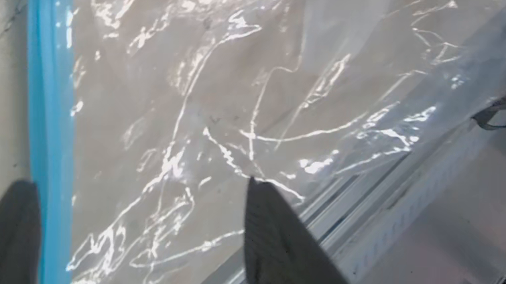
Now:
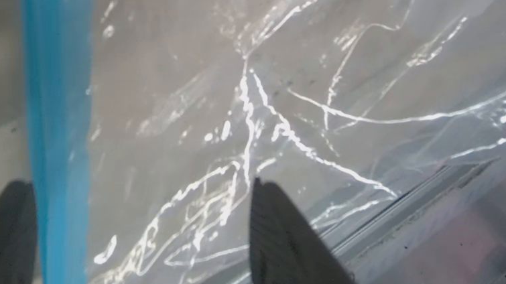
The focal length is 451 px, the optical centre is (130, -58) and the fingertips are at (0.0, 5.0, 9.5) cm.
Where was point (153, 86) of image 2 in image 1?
[114, 124]
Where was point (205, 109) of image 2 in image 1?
[153, 140]
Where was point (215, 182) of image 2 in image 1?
[168, 198]
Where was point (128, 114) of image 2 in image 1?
[97, 145]
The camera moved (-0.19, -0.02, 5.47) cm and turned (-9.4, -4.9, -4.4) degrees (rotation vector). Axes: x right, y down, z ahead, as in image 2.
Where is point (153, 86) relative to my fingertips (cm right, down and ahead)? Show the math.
Match in image 1: (114, 124)
Lens distortion: small, but non-square pixels can throw off triangulation
Depth ≈ 11.9 cm
Right of the camera ≈ 0.6 cm
Down from the camera ≈ 3.5 cm
From the fingertips = (right, down, depth) - fingertips = (0.6, 3.5, 11.9) - (0.0, 5.0, 9.5) = (0.6, -1.5, 2.4) cm
Between the fingers? no
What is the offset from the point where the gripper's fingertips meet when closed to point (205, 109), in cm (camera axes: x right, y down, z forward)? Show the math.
Match in image 1: (153, 140)
Lens distortion: small, but non-square pixels can throw off triangulation
Depth ≈ 13.3 cm
Right of the camera ≈ 2.2 cm
Down from the camera ≈ 4.6 cm
From the fingertips = (right, down, depth) - fingertips = (2.2, 4.6, 13.3) - (0.0, 5.0, 9.5) = (2.2, -0.4, 3.8) cm
Between the fingers? no
